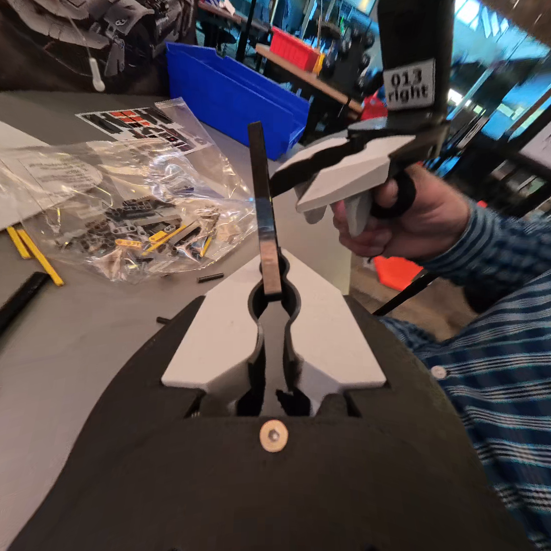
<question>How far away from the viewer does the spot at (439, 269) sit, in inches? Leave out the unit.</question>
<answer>11.0</answer>
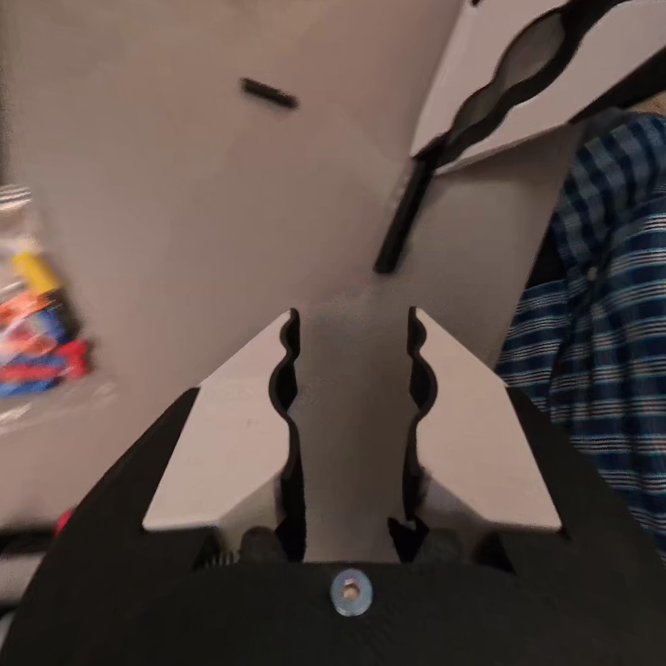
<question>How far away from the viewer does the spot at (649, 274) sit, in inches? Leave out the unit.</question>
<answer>7.1</answer>
